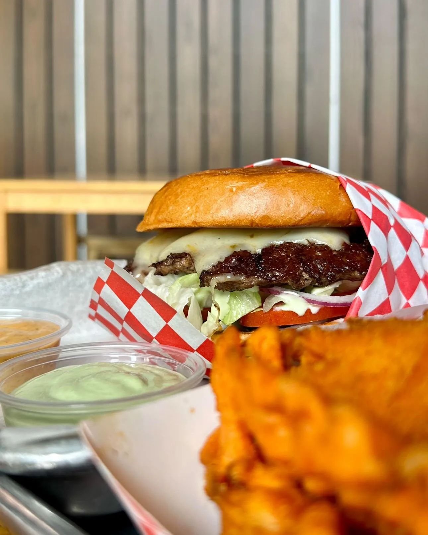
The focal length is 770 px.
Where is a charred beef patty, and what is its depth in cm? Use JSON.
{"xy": [278, 266], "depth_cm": 36.2}
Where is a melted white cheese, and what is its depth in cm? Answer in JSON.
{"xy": [229, 243], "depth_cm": 37.7}
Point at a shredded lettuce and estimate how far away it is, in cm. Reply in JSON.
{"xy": [201, 300], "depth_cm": 37.7}
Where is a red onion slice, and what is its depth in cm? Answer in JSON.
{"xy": [313, 298], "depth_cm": 36.8}
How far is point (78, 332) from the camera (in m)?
0.427
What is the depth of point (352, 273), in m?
0.368
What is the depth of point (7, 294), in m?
0.439
